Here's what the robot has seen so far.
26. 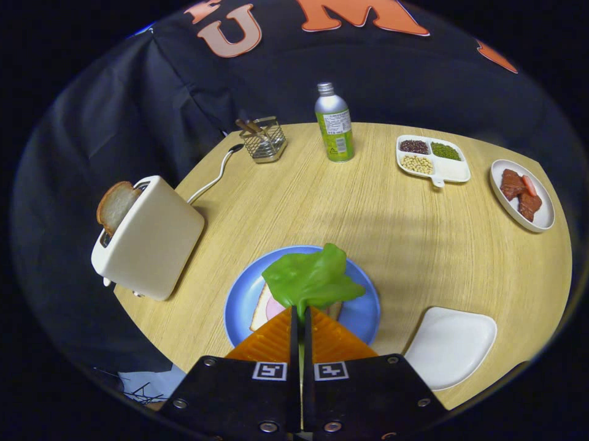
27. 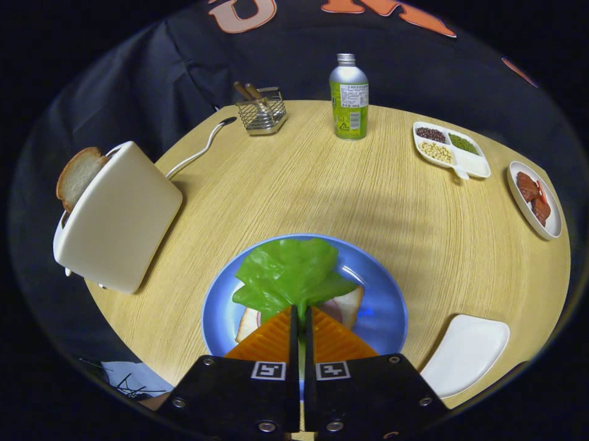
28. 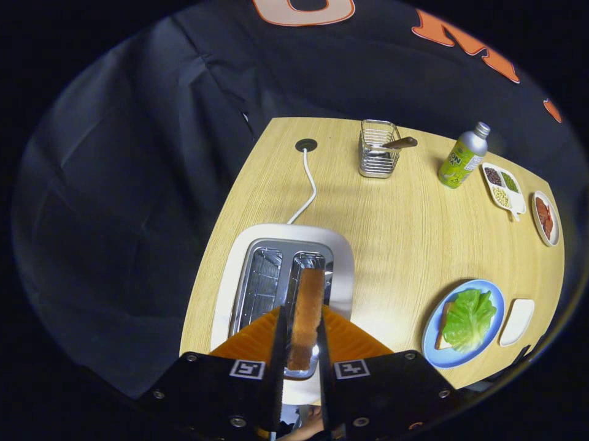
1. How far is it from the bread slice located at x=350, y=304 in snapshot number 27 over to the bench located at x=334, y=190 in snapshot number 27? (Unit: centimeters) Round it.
18 centimeters
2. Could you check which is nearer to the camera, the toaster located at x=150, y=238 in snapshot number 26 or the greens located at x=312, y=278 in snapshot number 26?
the greens
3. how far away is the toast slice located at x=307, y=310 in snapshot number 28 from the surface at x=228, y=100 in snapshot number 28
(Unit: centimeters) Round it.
84 centimeters
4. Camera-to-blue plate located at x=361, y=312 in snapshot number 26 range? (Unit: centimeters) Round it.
21 centimeters
